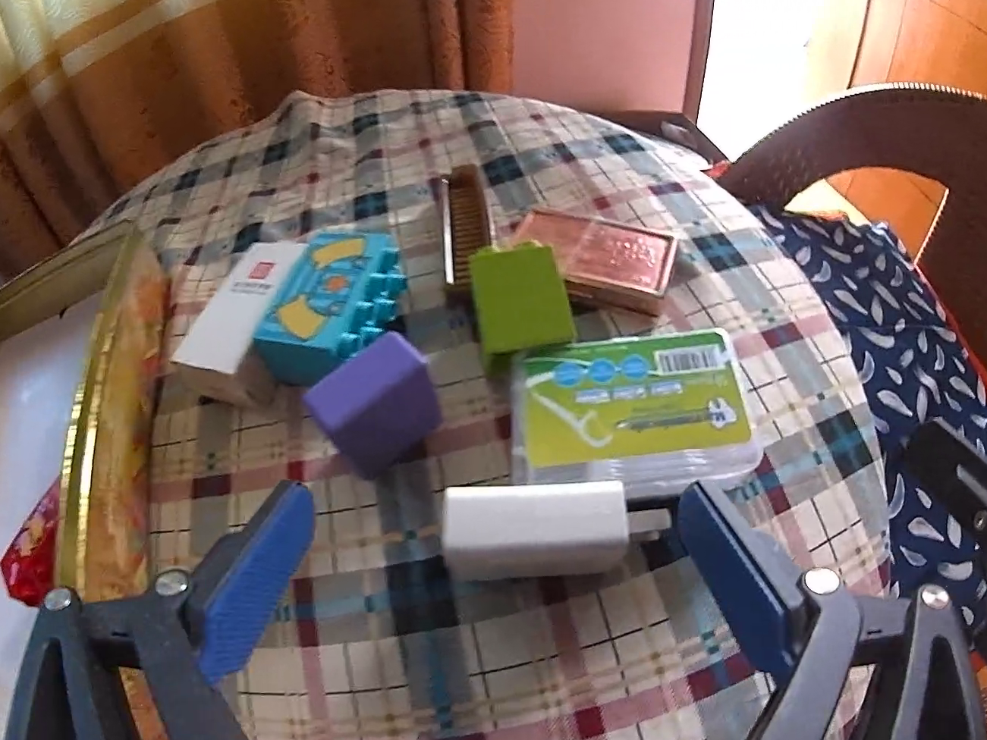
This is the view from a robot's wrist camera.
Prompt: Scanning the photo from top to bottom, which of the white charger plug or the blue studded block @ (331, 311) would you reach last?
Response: The white charger plug

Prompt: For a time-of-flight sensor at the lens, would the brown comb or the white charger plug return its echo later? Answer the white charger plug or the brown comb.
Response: The brown comb

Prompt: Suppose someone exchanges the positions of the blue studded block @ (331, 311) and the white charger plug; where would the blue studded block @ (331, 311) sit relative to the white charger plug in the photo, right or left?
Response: Right

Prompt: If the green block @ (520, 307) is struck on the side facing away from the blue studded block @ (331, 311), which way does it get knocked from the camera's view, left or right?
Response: Left

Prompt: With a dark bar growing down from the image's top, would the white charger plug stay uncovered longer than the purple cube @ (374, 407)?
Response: Yes

